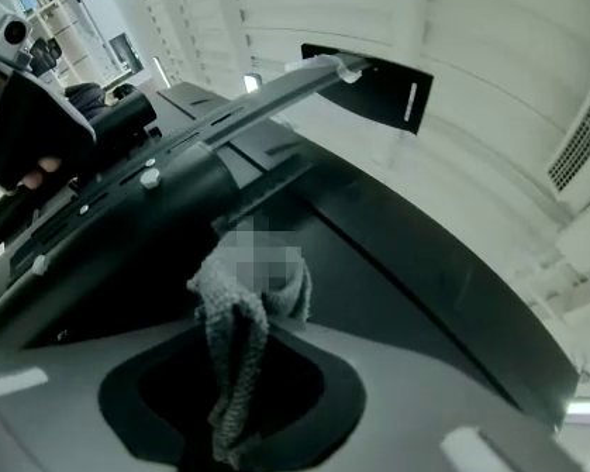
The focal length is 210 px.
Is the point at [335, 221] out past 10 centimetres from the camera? Yes.
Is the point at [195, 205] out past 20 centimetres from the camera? No.
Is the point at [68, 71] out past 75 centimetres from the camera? Yes.
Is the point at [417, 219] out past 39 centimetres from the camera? No.
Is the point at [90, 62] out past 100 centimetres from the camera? Yes.
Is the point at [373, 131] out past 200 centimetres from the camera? No.
